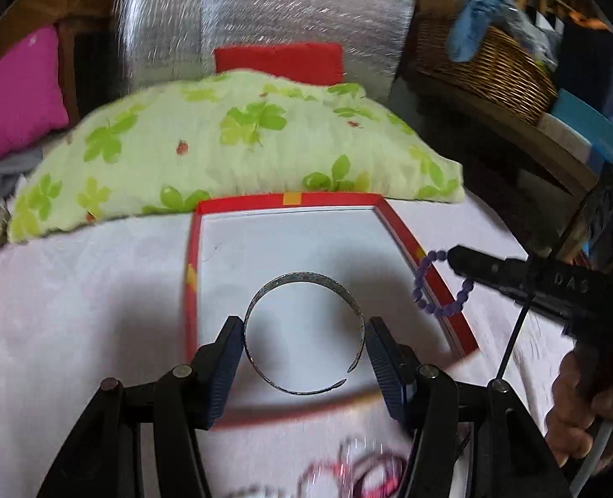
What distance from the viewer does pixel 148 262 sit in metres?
0.264

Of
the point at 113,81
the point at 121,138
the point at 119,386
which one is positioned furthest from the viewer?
the point at 113,81

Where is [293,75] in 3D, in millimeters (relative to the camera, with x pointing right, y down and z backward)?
(-39, -545, -681)

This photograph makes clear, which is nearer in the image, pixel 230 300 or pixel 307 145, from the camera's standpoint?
pixel 230 300

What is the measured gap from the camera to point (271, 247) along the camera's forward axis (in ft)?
0.987

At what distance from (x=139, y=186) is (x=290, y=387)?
1.003 feet

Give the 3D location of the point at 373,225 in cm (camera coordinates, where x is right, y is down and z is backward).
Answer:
(9.7, -3.5, -36.4)

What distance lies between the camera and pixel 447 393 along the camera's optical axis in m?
0.061

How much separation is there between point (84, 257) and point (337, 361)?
1.103 ft

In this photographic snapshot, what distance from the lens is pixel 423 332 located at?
245mm

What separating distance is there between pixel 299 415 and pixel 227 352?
128 mm

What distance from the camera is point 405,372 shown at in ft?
0.244

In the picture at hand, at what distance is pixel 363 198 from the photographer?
0.379 metres

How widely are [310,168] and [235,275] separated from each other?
0.184 metres

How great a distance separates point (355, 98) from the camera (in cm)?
57.4

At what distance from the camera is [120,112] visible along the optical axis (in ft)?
0.995

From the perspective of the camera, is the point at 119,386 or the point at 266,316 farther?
the point at 266,316

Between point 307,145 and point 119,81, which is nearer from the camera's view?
point 307,145

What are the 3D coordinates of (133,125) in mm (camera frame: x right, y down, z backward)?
(-257, -187, -291)

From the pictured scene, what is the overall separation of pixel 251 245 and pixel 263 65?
0.666 meters

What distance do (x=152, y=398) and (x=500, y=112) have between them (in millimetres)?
759

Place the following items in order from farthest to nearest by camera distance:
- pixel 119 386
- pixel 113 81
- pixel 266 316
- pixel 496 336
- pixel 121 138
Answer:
pixel 113 81 > pixel 121 138 > pixel 496 336 > pixel 266 316 > pixel 119 386

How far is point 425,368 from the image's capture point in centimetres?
7.4
